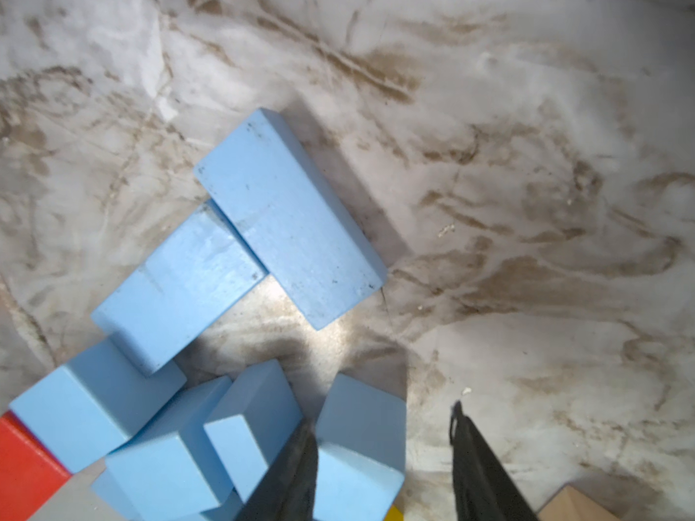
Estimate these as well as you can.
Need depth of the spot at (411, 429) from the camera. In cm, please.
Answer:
13
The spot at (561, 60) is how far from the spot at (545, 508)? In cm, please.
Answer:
16
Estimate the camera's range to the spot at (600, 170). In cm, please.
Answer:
9
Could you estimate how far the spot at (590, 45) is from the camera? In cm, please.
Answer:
8
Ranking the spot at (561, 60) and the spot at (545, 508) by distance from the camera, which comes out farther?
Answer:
spot at (545, 508)
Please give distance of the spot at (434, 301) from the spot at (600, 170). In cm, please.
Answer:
7
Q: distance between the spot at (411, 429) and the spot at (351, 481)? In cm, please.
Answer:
4
